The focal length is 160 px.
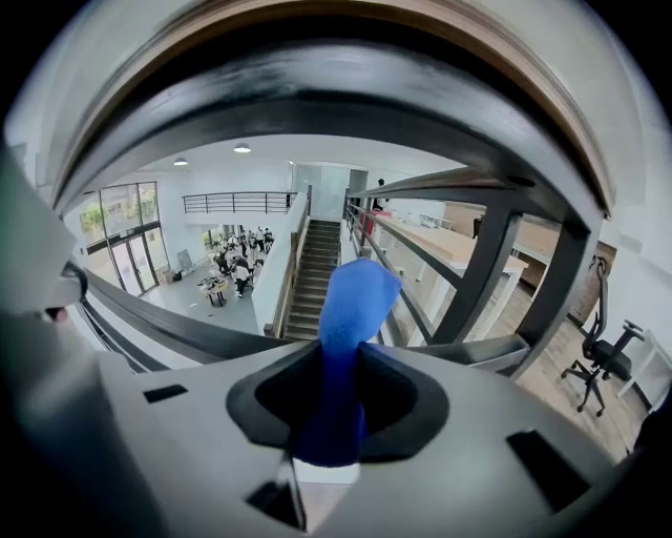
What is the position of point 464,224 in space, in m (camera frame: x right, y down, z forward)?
(4.003, -1.232, 4.173)

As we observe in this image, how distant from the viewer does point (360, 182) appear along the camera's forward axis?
274.61 inches

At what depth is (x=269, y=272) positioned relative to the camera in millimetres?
2920

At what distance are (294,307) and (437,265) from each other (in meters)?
4.15

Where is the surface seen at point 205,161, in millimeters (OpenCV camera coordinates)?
(-5576, -4266, 4753)

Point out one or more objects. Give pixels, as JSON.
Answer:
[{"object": "blue cloth", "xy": [353, 302]}]

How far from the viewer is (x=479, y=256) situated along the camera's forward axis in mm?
261

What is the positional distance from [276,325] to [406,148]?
6.83 meters

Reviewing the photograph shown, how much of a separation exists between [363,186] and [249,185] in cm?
508.7

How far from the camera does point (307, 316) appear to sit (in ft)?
13.13

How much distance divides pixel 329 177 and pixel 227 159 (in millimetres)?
4503

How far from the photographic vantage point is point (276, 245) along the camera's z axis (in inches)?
127.29

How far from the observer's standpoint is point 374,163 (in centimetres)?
506.3

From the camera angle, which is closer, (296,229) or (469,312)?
(469,312)

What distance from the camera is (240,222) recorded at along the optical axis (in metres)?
5.93

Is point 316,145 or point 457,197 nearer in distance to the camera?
point 457,197

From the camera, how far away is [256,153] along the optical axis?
16.119 ft

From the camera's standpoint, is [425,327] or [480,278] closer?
[480,278]
